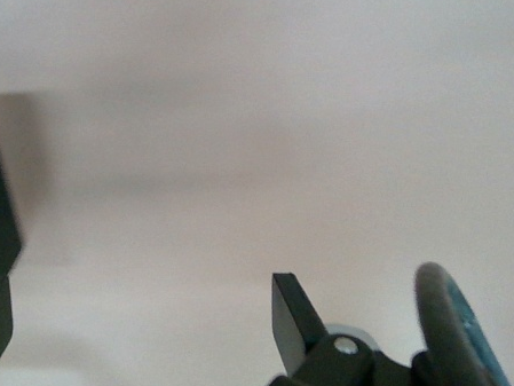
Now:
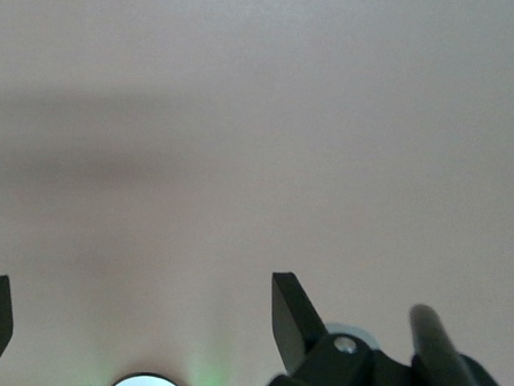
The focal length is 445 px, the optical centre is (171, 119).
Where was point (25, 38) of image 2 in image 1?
[207, 72]
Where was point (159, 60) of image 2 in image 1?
[398, 76]
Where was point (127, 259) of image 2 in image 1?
[354, 306]
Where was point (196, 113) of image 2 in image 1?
[452, 140]
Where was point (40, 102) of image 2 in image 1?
[233, 146]
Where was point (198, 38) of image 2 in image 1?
[460, 39]
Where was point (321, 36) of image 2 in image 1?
out of view
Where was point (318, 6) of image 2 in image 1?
out of view
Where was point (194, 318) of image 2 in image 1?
hidden
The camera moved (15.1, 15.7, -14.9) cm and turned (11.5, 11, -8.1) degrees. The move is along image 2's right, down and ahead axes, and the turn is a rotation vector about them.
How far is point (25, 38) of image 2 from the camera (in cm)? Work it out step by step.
Match in image 1: (207, 72)
Lens distortion: small
Without the rotation = (207, 72) rotated by (-11.5, -11, 8.1) degrees = (121, 161)
Disparity in y = 161 - 38 = 123 px
Pixels from centre = 161 - 119 = 42 px
Depth = (focal length * move down - pixels from centre * move ahead) / disparity = (445 * 15.7 - 42 * (-14.9)) / 123 = (6986.5 - (-625.8)) / 123 = 7612.3 / 123 = 61.9 cm
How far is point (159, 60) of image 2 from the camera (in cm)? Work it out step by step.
Match in image 1: (398, 76)
Lens distortion: small
Without the rotation = (398, 76) rotated by (-11.5, -11, 8.1) degrees = (297, 190)
Disparity in x = 297 - 159 = 138 px
Pixels from centre = 297 - 171 = 126 px
Depth = (focal length * move right - pixels from centre * move ahead) / disparity = (445 * 15.1 - 126 * (-14.9)) / 138 = (6719.5 - (-1877.4)) / 138 = 8596.9 / 138 = 62.3 cm
